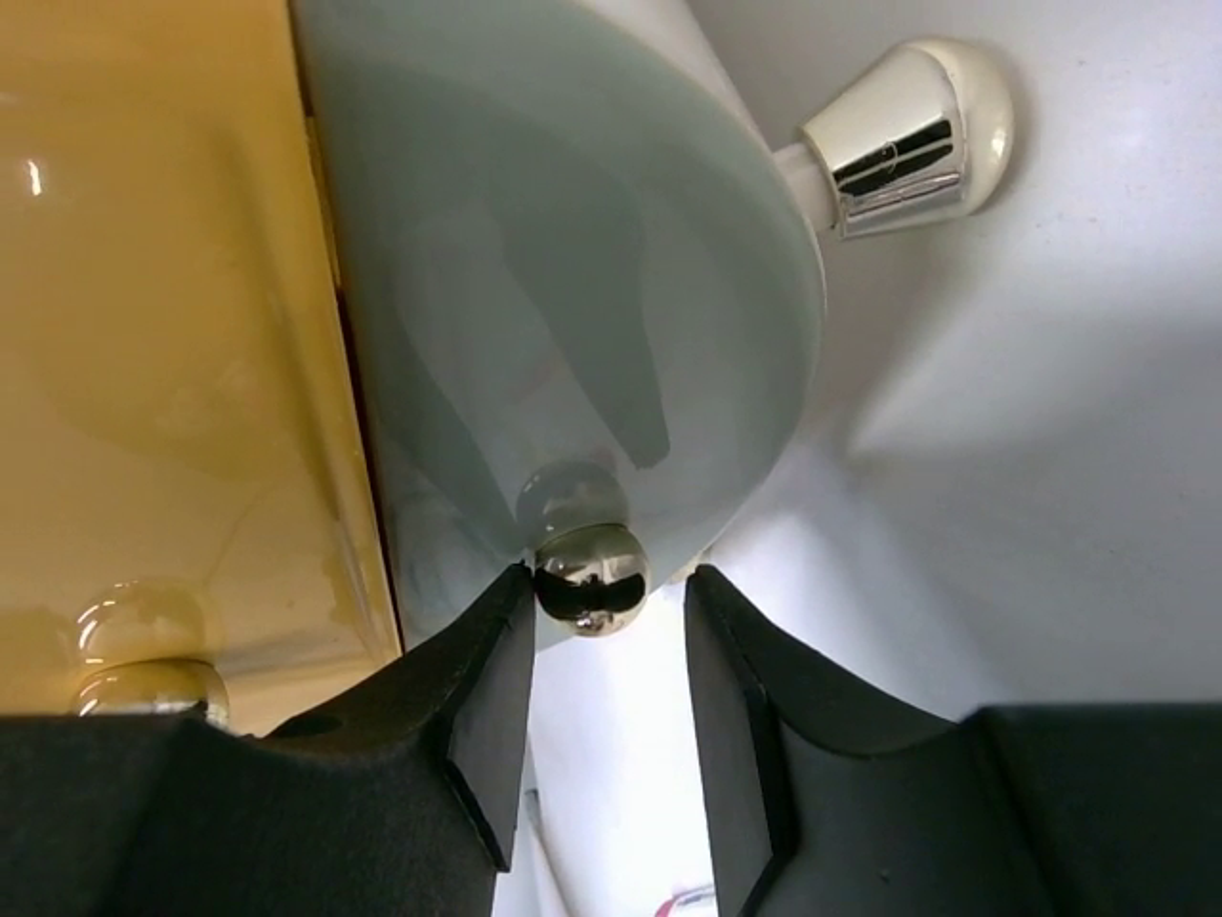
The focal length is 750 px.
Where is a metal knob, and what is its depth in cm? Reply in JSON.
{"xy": [592, 572], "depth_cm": 13.2}
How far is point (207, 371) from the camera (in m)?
0.09
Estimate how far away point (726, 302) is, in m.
0.10
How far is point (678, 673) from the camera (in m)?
0.29
